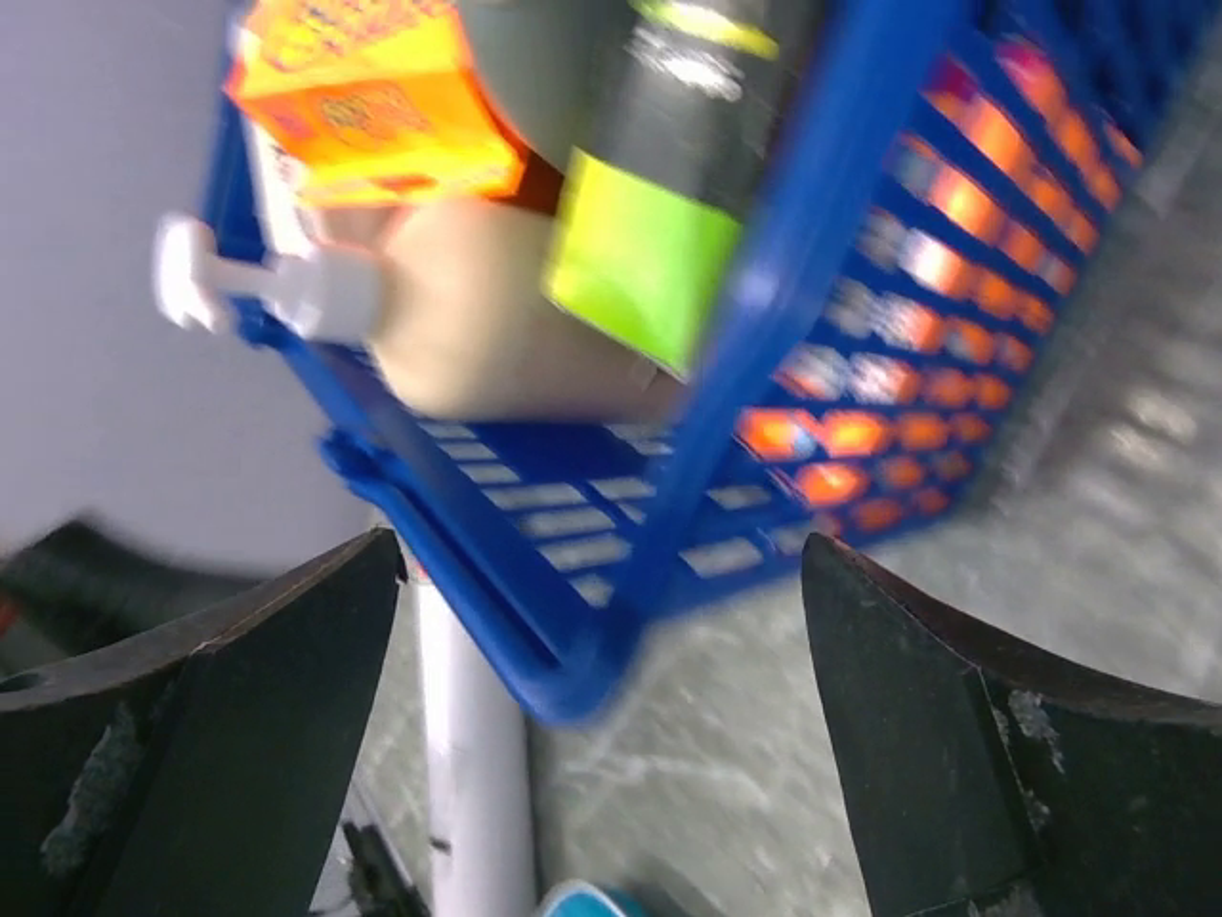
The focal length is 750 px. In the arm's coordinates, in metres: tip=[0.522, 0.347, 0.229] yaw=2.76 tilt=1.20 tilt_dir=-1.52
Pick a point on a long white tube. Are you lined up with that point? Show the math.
Long white tube: at (482, 831)
Going straight down, the gripper lands at: (631, 548)
Error right in the image ≈ -0.299 m
Error up in the image ≈ -0.167 m
Image right, in the arm's axes = (cos(yaw), sin(yaw)) = (cos(2.76), sin(2.76)) = (-0.928, 0.372)
Image up, in the arm's axes = (-sin(yaw), cos(yaw)) = (-0.372, -0.928)
Move = error right * image right + error up * image up = -0.299 * (-0.928, 0.372) + (-0.167) * (-0.372, -0.928) = (0.340, 0.044) m
Goal = tip + move = (0.522, 0.347) + (0.340, 0.044) = (0.862, 0.391) m
Distance to move = sqrt(0.340^2 + 0.044^2) = 0.343 m
Lined up (within 0.02 m)? 0.343 >= 0.02, so no
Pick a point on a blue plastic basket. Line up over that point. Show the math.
Blue plastic basket: at (608, 505)
Going straight down, the gripper lands at: (631, 548)
Error right in the image ≈ -0.082 m
Error up in the image ≈ 0.016 m
Image right, in the arm's axes = (cos(yaw), sin(yaw)) = (cos(2.76), sin(2.76)) = (-0.928, 0.372)
Image up, in the arm's axes = (-sin(yaw), cos(yaw)) = (-0.372, -0.928)
Move = error right * image right + error up * image up = -0.082 * (-0.928, 0.372) + 0.016 * (-0.372, -0.928) = (0.070, -0.045) m
Goal = tip + move = (0.522, 0.347) + (0.070, -0.045) = (0.592, 0.302) m
Distance to move = sqrt(0.070^2 + (-0.045)^2) = 0.083 m
Lined up already (within 0.02 m)? 0.083 >= 0.02, so no
